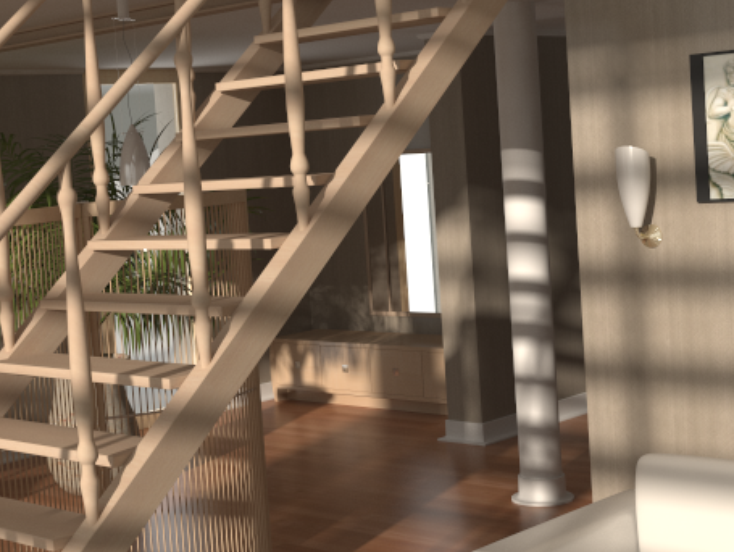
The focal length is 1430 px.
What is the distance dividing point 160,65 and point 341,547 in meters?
4.07

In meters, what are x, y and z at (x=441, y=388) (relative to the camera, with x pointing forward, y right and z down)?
(9.25, 0.47, 0.72)

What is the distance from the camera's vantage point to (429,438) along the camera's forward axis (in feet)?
28.5

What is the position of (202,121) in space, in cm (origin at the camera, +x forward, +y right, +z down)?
(506, -59, -55)

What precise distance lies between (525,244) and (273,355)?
12.2 ft

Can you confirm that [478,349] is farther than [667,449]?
Yes

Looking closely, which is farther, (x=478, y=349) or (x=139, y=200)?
(x=478, y=349)

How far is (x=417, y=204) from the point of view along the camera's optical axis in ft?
32.6

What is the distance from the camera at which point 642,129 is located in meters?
4.95

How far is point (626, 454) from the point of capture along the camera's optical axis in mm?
5140

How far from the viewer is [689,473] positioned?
4483 mm

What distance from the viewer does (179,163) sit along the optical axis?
498cm

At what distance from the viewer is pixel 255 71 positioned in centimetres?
525

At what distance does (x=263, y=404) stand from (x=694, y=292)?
18.6ft

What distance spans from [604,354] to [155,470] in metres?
2.02

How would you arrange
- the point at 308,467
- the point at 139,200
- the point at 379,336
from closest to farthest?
1. the point at 139,200
2. the point at 308,467
3. the point at 379,336

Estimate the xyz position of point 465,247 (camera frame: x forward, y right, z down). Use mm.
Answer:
(8362, 566, -165)

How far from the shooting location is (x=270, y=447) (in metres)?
8.66

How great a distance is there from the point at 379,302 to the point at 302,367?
732mm

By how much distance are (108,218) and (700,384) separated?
207cm

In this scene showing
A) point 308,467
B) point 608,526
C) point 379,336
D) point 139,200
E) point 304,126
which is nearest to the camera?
point 304,126

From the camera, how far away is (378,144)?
4.35 meters

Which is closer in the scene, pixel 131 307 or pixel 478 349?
pixel 131 307
